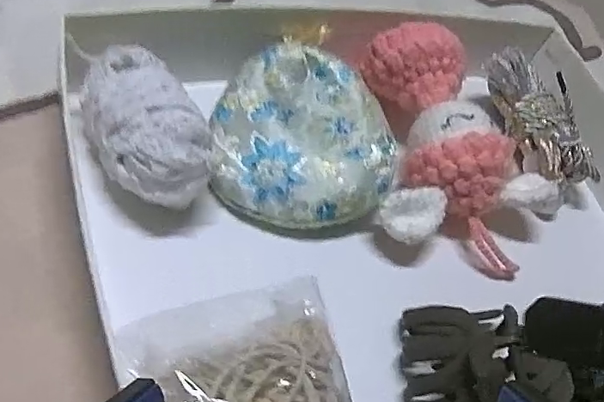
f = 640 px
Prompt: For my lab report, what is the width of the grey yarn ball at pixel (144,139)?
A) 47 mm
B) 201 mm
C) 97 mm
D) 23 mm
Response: A

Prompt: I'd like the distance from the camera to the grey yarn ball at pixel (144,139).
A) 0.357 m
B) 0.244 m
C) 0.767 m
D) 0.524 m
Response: B

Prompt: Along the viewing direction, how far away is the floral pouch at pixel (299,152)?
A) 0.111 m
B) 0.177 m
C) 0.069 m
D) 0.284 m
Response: D

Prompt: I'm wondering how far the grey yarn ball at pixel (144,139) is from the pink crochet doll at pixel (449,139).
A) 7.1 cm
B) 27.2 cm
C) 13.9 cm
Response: C

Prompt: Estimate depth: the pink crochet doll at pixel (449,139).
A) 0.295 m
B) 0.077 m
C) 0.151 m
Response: A

